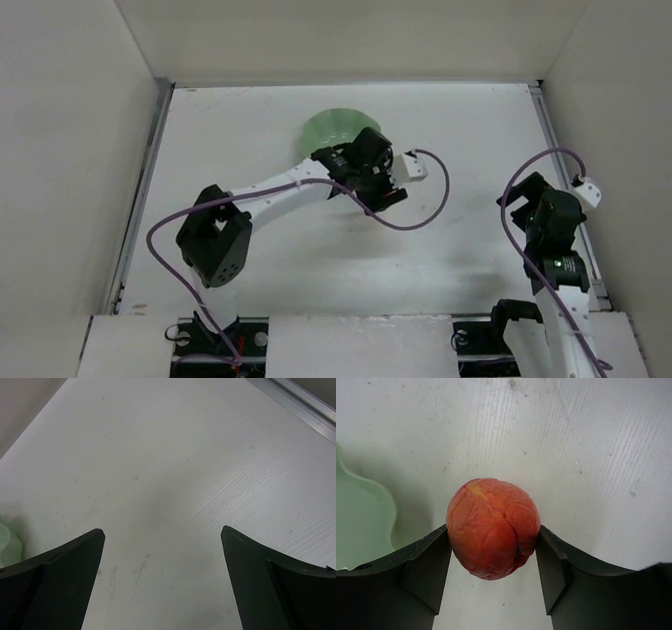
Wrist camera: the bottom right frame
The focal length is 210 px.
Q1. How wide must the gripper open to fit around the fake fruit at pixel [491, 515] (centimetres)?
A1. Just about 5.9 centimetres.

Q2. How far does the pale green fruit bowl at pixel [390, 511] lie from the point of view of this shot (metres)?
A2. It's roughly 0.243 metres from the lens.

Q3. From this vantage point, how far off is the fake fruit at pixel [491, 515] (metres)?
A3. 0.116 metres, roughly.

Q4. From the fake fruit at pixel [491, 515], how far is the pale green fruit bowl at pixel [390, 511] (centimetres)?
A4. ~17.9 centimetres

